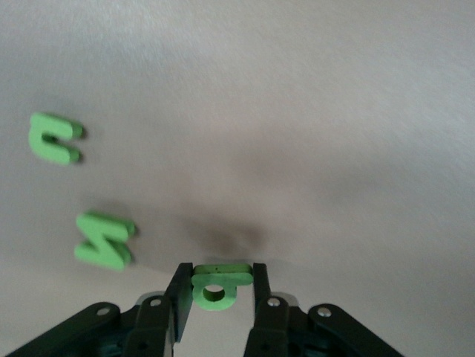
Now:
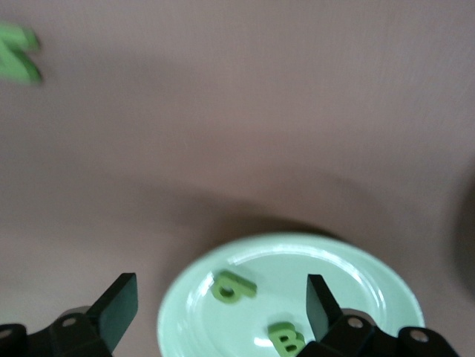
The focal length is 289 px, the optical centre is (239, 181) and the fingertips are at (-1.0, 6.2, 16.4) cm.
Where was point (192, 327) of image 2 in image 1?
out of view
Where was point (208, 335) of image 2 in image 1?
out of view
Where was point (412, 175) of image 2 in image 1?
out of view
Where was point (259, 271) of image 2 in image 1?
out of view
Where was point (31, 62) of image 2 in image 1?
[126, 247]
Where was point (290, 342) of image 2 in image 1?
out of view
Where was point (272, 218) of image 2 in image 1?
out of view
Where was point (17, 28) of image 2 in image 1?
[121, 226]
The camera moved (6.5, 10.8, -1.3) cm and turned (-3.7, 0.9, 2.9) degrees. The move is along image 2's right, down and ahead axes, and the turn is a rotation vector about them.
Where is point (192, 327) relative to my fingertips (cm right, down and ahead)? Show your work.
Match in image 1: out of view, so can't triangulate
Estimated depth ≈ 23.8 cm
Right of the camera = (x - centre x) × depth / focal length = (192 - 239) × 23.8 / 289 = -3.9 cm
Down from the camera = (y - centre y) × depth / focal length = (327 - 181) × 23.8 / 289 = 12.0 cm
From the fingertips = (right, down, depth) - fingertips = (-3.9, 12.0, 23.8) - (-1.0, 6.2, 16.4) = (-2.9, 5.8, 7.4) cm
Between the fingers? no
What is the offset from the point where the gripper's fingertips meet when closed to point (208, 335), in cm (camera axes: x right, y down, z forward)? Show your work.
Match in image 1: out of view, so can't triangulate
Estimated depth ≈ 24.6 cm
Right of the camera = (x - centre x) × depth / focal length = (208 - 239) × 24.6 / 289 = -2.6 cm
Down from the camera = (y - centre y) × depth / focal length = (335 - 181) × 24.6 / 289 = 13.1 cm
From the fingertips = (right, down, depth) - fingertips = (-2.6, 13.1, 24.6) - (-1.0, 6.2, 16.4) = (-1.6, 6.9, 8.2) cm
Between the fingers? no
